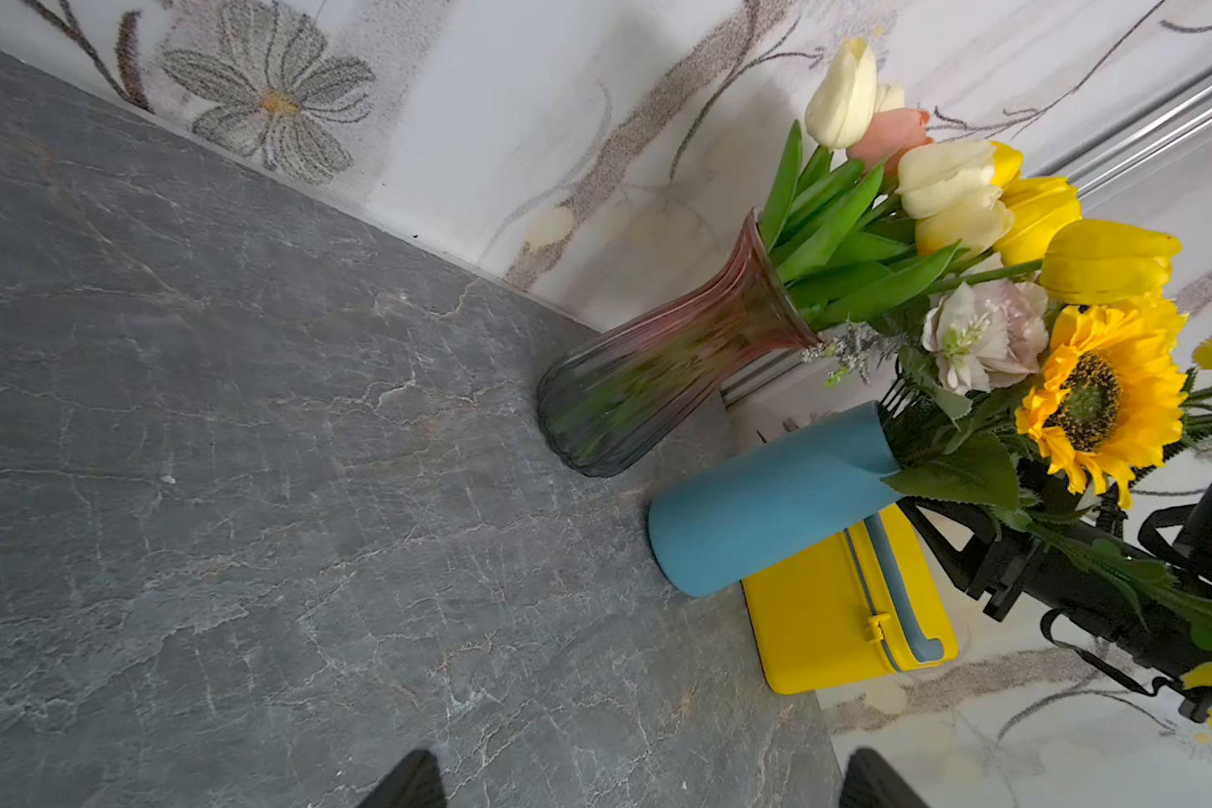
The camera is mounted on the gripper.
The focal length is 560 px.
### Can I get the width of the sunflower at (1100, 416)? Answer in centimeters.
Approximately 7.4 cm

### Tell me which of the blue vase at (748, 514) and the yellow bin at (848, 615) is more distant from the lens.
The yellow bin

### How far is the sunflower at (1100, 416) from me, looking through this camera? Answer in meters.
Approximately 0.273 m

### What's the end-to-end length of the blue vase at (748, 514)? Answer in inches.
Approximately 8.0 in

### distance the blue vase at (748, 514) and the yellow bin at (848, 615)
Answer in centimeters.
Approximately 15.5 cm

